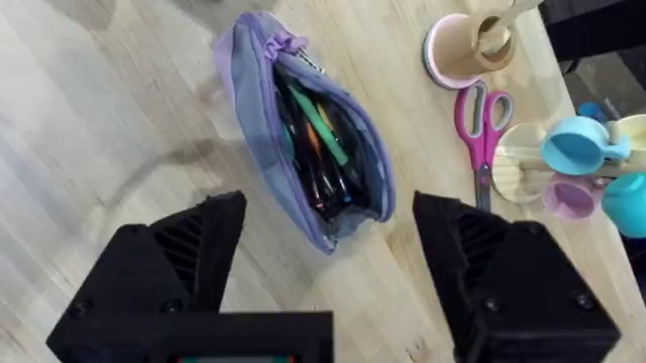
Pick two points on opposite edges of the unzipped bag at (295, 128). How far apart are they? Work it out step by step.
True size ≈ 9.3 cm
Edges: (252, 154), (349, 96)
Apparent size = √((349 − 252)² + (154 − 96)²) = 113 px
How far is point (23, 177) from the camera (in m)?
0.31
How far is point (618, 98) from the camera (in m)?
1.55
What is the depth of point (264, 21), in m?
0.29
